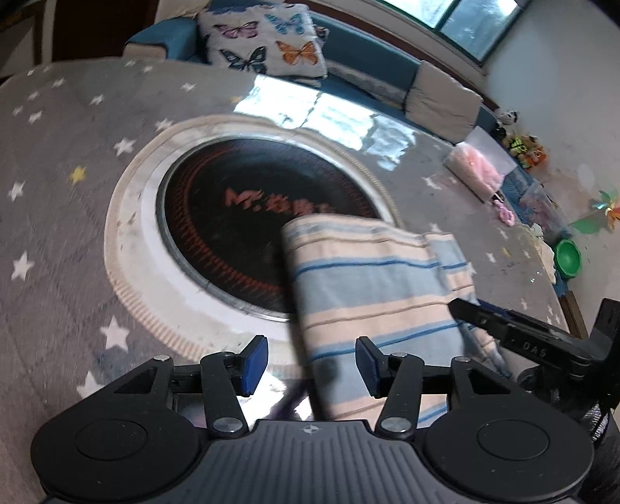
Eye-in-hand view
Q: I need to know which of the round black burner at pixel (255, 221) and the spot at (489, 281) is farther from the camera.
A: spot at (489, 281)
Q: Now find how far the spot at (267, 154) is from the round black burner at pixel (255, 221). Measure in centimeters. Number only.
A: 10.8
Q: Please report the distance between the lens and the folded striped towel at pixel (371, 287). Measure in centimeters. Number only.
A: 22.2
Q: Could you figure out which of the spot at (472, 240) and the spot at (516, 235) is farther away?
A: spot at (516, 235)
Q: The spot at (267, 154) is how far from the camera (centimeters)? Number only.
A: 31.4
Q: From the camera, how far is the spot at (318, 258) (centimeters)? Number only.
A: 21.8
